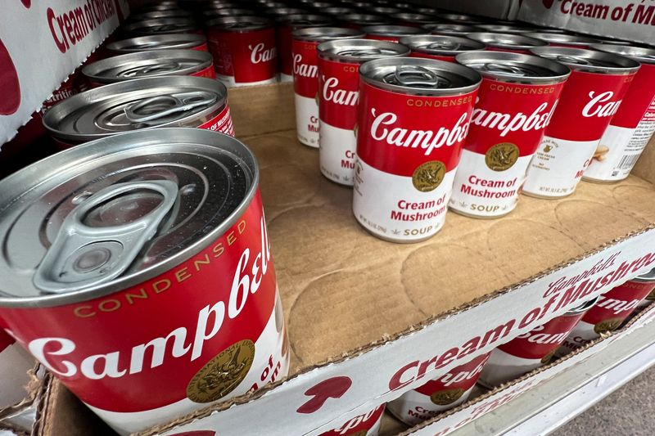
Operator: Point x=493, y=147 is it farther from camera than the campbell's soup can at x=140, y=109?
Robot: yes
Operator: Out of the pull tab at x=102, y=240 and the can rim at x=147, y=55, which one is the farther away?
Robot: can rim
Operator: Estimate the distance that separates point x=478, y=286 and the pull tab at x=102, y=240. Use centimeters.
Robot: 14.3
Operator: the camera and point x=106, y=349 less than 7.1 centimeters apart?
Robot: no
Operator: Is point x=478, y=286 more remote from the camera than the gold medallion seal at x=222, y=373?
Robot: yes
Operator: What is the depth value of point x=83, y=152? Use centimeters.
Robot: 13.5
